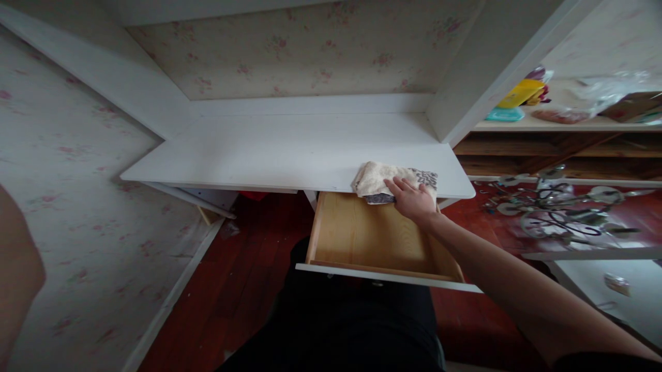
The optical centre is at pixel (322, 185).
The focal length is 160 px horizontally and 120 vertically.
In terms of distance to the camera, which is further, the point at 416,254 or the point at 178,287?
the point at 178,287

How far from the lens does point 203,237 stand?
120.7 centimetres

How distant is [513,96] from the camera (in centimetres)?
77.5

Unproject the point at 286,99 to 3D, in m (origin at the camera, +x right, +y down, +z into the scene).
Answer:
(-0.169, -0.540, 0.761)

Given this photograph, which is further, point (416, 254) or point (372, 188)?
point (416, 254)

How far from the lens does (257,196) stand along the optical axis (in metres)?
1.345

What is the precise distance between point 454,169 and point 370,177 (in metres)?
0.293

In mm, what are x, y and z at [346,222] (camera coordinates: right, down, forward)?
(89, 180, 589)

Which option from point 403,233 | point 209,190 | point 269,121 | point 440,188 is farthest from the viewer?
point 209,190

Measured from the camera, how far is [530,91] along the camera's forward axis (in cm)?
78.5

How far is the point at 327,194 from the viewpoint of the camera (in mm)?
660

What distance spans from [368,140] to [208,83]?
0.811 metres

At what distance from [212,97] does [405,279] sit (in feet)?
3.952

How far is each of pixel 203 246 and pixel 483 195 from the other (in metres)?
2.259

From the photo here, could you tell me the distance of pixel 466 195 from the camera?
0.450 m

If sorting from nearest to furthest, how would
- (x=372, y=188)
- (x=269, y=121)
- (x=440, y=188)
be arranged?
(x=372, y=188) < (x=440, y=188) < (x=269, y=121)

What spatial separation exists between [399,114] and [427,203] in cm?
60.9

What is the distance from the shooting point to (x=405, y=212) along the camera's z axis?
37.1 cm

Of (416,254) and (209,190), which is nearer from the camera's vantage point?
(416,254)

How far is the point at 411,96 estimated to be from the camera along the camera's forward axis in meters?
0.704

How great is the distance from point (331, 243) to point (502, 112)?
124.5cm

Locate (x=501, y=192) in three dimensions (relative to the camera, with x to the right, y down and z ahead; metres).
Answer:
(1.447, 0.083, 1.287)

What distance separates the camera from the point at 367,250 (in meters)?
0.515
